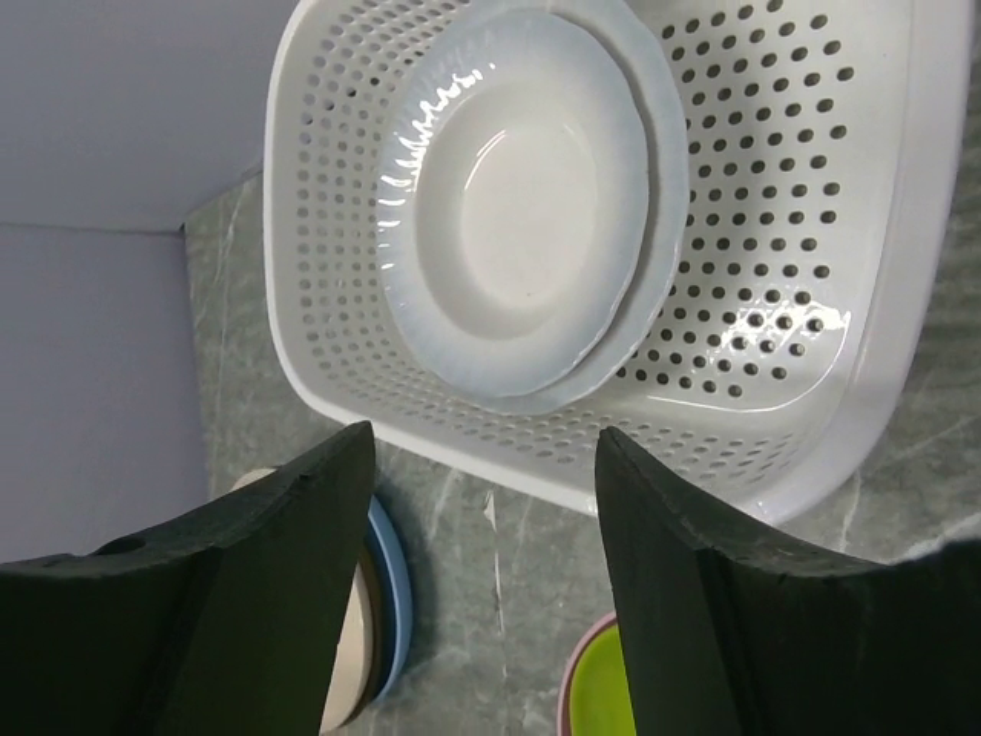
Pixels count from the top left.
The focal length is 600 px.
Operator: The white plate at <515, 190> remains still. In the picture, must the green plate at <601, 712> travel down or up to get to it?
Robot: up
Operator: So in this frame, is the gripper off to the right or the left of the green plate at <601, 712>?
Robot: left
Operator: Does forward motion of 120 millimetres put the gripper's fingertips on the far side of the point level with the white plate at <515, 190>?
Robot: no
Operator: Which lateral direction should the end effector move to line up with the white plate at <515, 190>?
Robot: right
